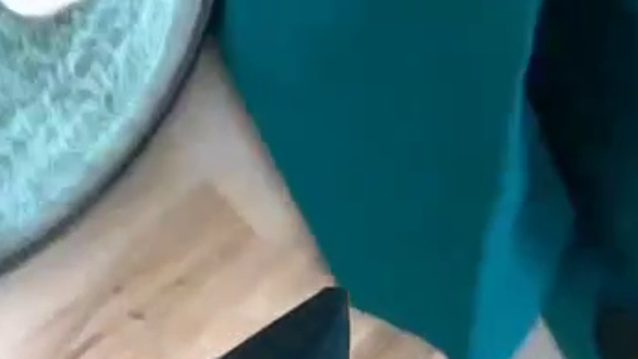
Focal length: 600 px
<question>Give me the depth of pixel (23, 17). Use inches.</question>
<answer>About 6.4 in</answer>
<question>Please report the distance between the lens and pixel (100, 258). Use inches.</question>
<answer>About 6.8 in</answer>
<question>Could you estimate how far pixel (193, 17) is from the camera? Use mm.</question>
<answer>About 155 mm</answer>
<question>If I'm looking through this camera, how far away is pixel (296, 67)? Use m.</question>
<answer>About 0.148 m</answer>
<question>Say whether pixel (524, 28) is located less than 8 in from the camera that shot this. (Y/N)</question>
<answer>Y</answer>
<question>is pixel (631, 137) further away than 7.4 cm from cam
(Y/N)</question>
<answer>Y</answer>
